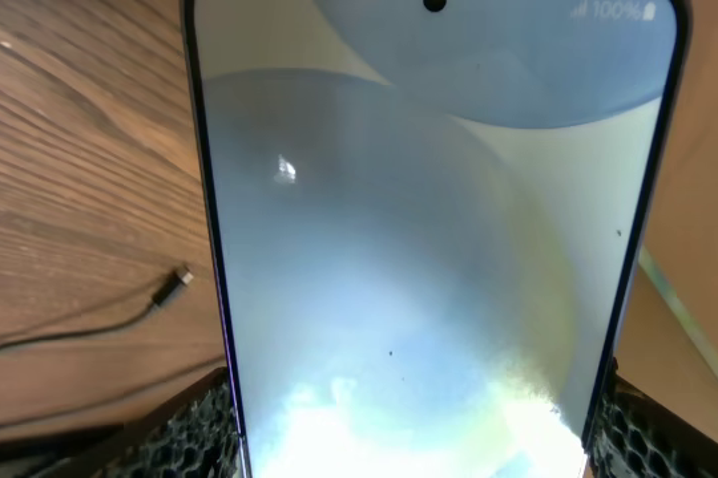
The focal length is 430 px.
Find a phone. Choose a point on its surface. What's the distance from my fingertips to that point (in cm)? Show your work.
Where the fingertips would meet: at (418, 392), depth ≈ 9.5 cm
Phone: at (431, 132), depth ≈ 6.8 cm
Ahead = object depth − fingertip depth = 6.8 − 9.5 = -2.7 cm
Right of the fingertips ≈ 0.2 cm
Down from the fingertips ≈ -5.1 cm
Total distance = √(ahead² + right² + down²) = √((-2.7)² + 0.2² + (-5.1)²) = 5.8 cm
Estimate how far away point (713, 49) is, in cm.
32.6
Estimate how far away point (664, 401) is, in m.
0.842
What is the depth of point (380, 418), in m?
0.086
